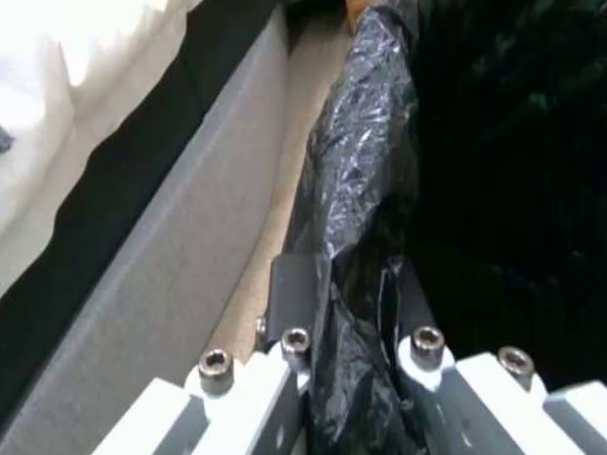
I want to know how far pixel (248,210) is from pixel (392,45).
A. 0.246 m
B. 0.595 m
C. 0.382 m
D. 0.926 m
B
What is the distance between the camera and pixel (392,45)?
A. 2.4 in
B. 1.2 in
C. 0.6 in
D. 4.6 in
D
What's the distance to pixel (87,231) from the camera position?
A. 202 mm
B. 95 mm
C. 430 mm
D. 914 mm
C
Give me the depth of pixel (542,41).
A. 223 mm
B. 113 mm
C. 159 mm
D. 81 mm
C
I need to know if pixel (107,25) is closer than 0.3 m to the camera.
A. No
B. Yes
A
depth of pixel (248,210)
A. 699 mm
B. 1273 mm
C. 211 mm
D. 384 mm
A
